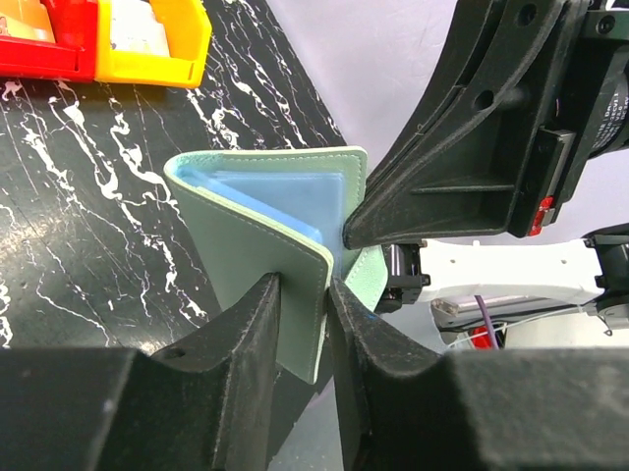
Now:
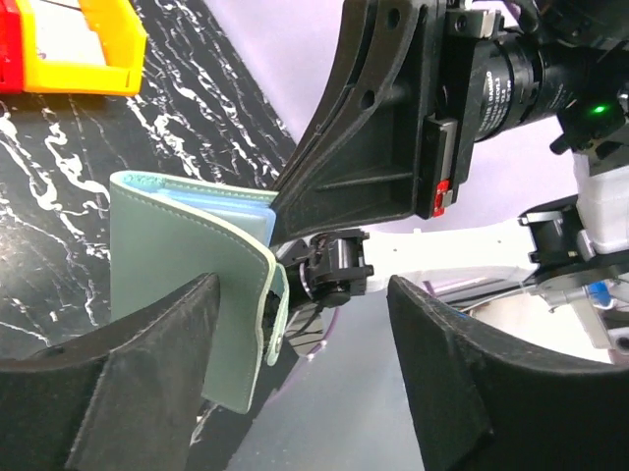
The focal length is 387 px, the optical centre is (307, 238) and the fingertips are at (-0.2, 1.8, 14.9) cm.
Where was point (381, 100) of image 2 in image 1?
[500, 102]
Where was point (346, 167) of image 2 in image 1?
[444, 172]
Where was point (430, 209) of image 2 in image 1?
[528, 227]
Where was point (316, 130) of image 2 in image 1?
[418, 130]
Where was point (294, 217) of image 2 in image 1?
[383, 219]
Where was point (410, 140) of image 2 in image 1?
[516, 150]
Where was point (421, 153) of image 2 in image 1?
[528, 165]
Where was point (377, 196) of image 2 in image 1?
[466, 207]
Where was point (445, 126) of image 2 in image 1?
[563, 137]
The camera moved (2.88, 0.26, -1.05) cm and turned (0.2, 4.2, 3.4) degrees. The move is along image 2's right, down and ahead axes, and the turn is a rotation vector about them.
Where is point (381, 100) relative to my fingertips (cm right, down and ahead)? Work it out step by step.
Match in image 1: (500, 102)
Lens distortion: small
Without the rotation = (500, 102) rotated by (-0.2, -4.2, -3.4) degrees = (458, 98)
Parallax in x = 458 - 381 = 77 px
Pixels from centre = 458 - 307 = 151 px
Depth = (focal length * move right - pixels from centre * move ahead) / parallax = (387 * 2.88 - 151 * (-1.05)) / 77 = (1114.56 - (-158.55)) / 77 = 1273.11 / 77 = 16.5 cm
Right of the camera = (x - centre x) * depth / focal length = (381 - 307) * 16.5 / 387 = 3.2 cm
Down from the camera = (y - centre y) * depth / focal length = (100 - 238) * 16.5 / 387 = -5.9 cm
From the fingertips = (right, down, depth) - fingertips = (3.2, -5.9, 16.5) - (-0.2, 1.8, 14.9) = (3.4, -7.7, 1.6) cm
Would the fingertips close on that exact spot? no
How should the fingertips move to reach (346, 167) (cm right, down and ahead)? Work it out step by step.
Match in image 1: (444, 172)
Lens distortion: small
Without the rotation = (444, 172) rotated by (-0.2, -4.2, -3.4) degrees = (409, 168)
Parallax in x = 409 - 346 = 63 px
Pixels from centre = 409 - 307 = 102 px
Depth = (focal length * move right - pixels from centre * move ahead) / parallax = (387 * 2.88 - 102 * (-1.05)) / 63 = (1114.56 - (-107.1)) / 63 = 1221.66 / 63 = 19.4 cm
Right of the camera = (x - centre x) * depth / focal length = (346 - 307) * 19.4 / 387 = 2.0 cm
Down from the camera = (y - centre y) * depth / focal length = (167 - 238) * 19.4 / 387 = -3.6 cm
From the fingertips = (right, down, depth) - fingertips = (2.0, -3.6, 19.4) - (-0.2, 1.8, 14.9) = (2.2, -5.4, 4.5) cm
Would the fingertips close on that exact spot? no
